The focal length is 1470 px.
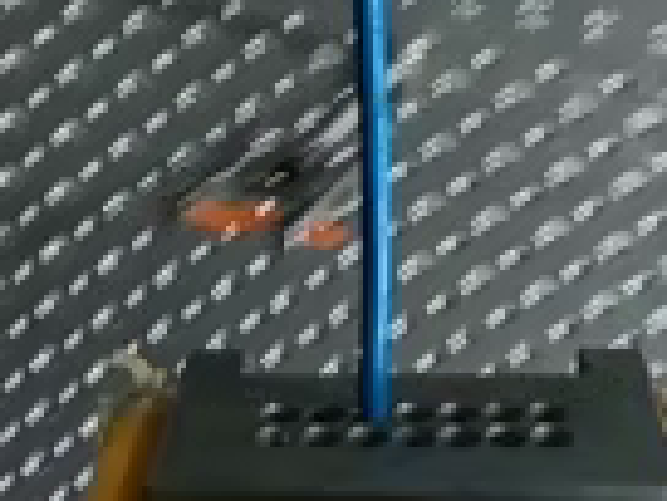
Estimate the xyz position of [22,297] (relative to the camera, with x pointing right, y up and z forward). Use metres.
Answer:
(-0.105, -0.016, 0.504)

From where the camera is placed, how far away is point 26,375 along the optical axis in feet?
1.685

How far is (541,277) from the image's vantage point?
0.462 meters

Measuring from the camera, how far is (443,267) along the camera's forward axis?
0.469 meters

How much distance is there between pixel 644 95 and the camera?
1.439 feet

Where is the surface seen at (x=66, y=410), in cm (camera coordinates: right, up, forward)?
(-9.2, -5.5, 51.4)

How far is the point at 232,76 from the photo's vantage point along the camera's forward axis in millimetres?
464

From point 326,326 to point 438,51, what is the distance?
99mm

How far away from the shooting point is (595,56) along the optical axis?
0.438 meters

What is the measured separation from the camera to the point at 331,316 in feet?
1.582

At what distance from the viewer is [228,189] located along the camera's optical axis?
1.055ft

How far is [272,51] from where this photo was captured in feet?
1.506

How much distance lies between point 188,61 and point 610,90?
0.132 metres

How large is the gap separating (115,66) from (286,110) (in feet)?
0.187

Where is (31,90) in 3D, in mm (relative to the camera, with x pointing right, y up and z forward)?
(-97, 51, 481)

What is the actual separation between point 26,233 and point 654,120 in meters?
0.209
